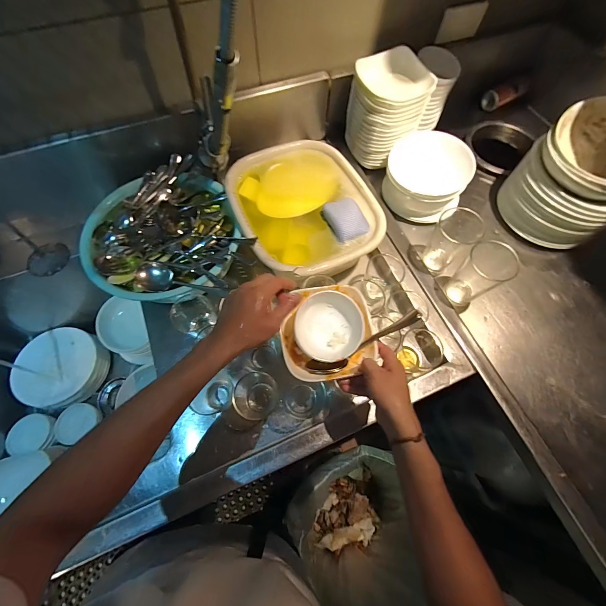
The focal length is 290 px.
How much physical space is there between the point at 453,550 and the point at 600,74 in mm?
1180

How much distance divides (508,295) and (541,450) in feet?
1.047

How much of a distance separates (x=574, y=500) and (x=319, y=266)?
0.583 m

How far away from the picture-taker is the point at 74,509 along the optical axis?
26.4cm

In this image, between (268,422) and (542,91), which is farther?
(542,91)

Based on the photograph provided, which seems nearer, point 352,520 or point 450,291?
point 450,291

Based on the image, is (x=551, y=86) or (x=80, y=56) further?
(x=551, y=86)

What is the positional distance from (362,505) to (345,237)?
3.143ft

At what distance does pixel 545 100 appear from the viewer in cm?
87.0

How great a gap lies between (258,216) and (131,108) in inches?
12.93

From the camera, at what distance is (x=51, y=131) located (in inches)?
22.59

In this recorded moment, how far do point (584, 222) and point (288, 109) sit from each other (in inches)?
28.00

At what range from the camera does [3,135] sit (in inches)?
22.28

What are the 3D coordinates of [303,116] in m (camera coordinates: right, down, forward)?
(0.001, -0.481, 0.755)

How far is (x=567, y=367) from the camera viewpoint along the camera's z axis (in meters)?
0.602

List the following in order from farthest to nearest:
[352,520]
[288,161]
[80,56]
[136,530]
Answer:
[352,520] > [288,161] > [80,56] > [136,530]

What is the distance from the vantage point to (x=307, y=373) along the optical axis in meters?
0.453

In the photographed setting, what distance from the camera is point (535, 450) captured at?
1.684 ft

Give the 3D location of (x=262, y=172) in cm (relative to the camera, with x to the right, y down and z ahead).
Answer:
(-9.4, -30.4, 68.3)

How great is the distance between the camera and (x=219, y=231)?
643 mm

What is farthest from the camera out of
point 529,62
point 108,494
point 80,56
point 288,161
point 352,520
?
point 352,520

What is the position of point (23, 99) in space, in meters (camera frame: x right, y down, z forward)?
(-0.494, -0.360, 0.518)

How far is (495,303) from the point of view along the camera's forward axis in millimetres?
660
